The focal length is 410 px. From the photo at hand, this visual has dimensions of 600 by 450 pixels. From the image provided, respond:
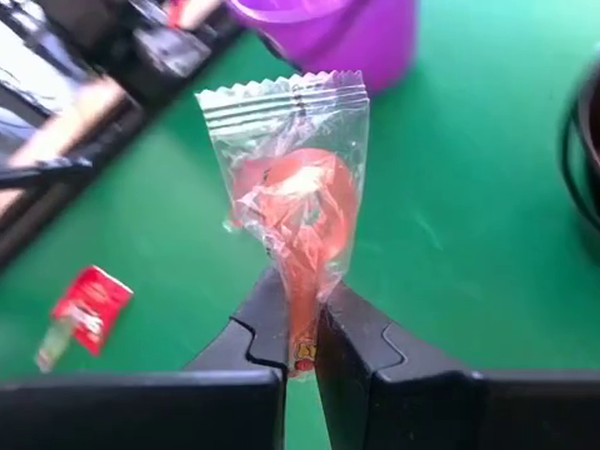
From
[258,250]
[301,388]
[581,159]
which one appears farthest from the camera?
[258,250]

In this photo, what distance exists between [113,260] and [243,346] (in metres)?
0.425

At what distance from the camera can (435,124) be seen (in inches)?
14.32

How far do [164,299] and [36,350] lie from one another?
175 millimetres

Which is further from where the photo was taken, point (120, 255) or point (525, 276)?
point (120, 255)

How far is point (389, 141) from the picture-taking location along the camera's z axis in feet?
1.223

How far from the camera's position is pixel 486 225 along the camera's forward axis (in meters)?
0.314

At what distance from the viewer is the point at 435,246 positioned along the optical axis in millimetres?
322

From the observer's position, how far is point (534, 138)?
1.075 ft

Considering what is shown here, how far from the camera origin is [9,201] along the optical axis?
0.562 meters

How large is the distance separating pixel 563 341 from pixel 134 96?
19.39 inches

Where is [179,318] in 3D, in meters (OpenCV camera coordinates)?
(-0.115, 0.088, 0.379)

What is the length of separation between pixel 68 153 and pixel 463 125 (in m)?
0.486

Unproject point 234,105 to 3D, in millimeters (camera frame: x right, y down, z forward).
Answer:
(-16, -30, 100)

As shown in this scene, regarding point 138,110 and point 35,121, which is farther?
point 35,121

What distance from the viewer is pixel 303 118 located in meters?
0.098

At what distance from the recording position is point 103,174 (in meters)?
0.505

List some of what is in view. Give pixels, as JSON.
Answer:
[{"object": "clear-wrapped orange-red candy", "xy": [291, 188]}]
